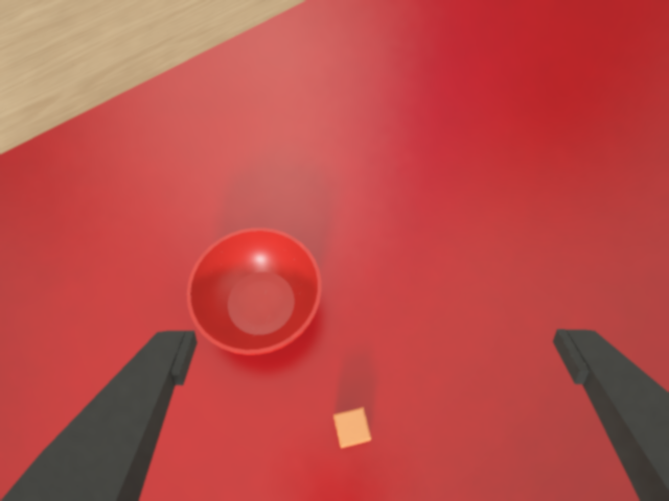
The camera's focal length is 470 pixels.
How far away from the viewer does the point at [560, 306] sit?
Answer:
roughly 44.4 centimetres
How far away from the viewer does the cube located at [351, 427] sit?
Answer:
roughly 37.5 centimetres
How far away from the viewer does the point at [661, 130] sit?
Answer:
roughly 53.1 centimetres
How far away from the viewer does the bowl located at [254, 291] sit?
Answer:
roughly 44.6 centimetres
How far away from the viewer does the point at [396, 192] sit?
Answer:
roughly 49.7 centimetres
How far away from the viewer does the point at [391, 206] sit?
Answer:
roughly 49.0 centimetres
